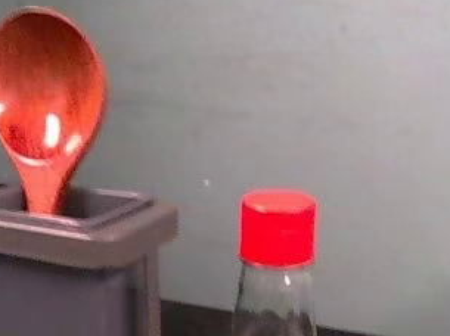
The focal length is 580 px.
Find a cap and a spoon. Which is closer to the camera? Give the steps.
Cap: pixel (279, 218), depth: about 20.2 cm
Spoon: pixel (43, 68), depth: about 25.8 cm
Compare the depths: 20.2 < 25.8
Answer: cap
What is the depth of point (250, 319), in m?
0.224
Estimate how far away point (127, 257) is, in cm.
21.0
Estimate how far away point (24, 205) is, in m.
0.264
